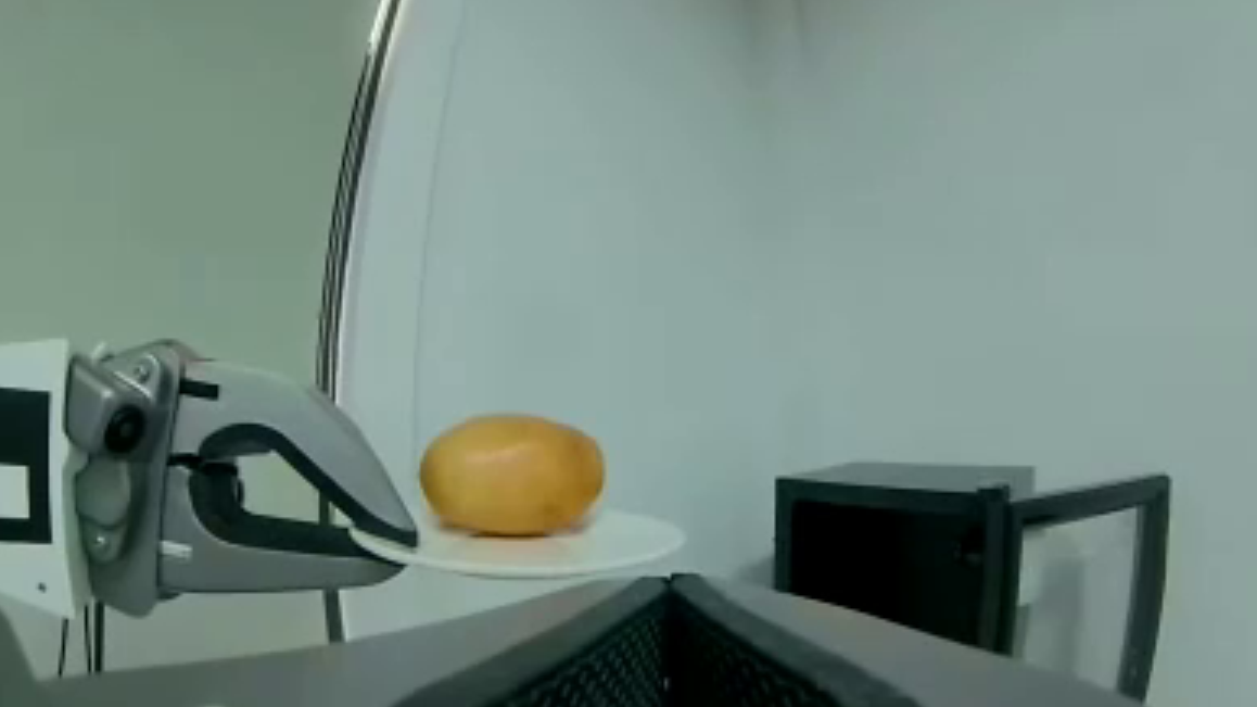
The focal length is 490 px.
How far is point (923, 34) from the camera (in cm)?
110.0
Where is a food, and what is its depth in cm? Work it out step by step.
Position in the image: (512, 477)
Edges: (421, 475), (604, 475)
Size in the image = 604 − 421 = 183 px
True size ≈ 8.6 cm
Distance from the camera = focal length × true size / size in the image = 490 × 8.6 / 183 = 23.0 cm
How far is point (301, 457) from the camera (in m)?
0.162
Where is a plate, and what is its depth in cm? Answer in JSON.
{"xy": [512, 558], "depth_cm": 17.0}
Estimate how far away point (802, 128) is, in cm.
131.6
